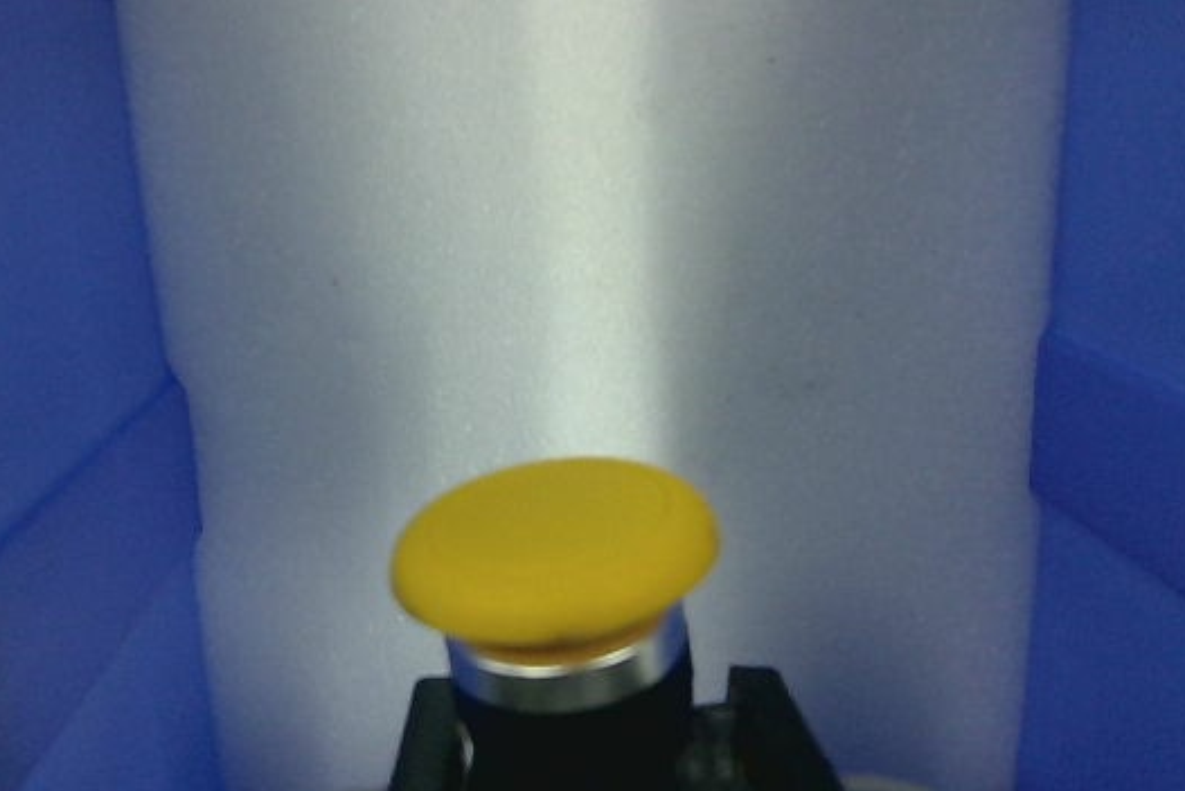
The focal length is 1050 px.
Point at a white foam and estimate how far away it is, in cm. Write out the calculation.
Pixel: (595, 134)
Endpoints: (170, 336), (1035, 336)
Size in the image = 1035 - 170 = 865 px
Real size: about 17.0 cm
Distance = focal length * real size / size in the image = 1050 * 17.0 / 865 = 20.6 cm
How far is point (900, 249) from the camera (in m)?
0.20
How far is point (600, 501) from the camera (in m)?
0.14
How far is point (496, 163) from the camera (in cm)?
19.8
